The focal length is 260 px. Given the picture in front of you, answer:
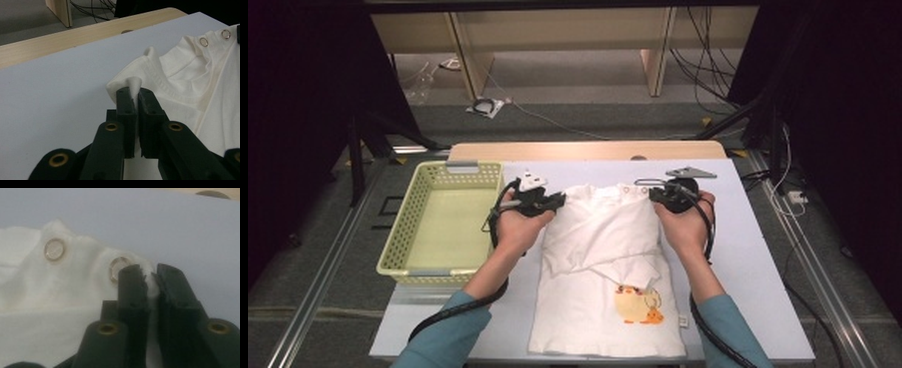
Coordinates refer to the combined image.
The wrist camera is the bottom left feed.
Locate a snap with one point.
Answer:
(55, 250)

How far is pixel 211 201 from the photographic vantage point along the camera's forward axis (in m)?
0.270

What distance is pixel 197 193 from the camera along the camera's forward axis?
0.312 metres

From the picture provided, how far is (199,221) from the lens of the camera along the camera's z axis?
25.5cm

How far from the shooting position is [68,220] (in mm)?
277

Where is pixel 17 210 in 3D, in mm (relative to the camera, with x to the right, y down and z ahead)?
(-116, -77, 296)

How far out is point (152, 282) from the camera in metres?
0.099

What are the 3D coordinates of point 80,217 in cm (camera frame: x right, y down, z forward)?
(-4.2, -6.4, 27.6)

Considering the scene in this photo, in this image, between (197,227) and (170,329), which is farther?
(197,227)

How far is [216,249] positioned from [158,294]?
0.161 m

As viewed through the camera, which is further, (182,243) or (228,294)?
(182,243)

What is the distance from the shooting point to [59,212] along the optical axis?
0.285 metres

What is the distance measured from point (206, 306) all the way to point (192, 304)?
13.0cm

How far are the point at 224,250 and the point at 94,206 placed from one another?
0.143 m

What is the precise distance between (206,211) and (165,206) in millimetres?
42

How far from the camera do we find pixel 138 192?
29.2cm

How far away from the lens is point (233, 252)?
0.228 m

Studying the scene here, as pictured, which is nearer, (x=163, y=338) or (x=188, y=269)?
(x=163, y=338)
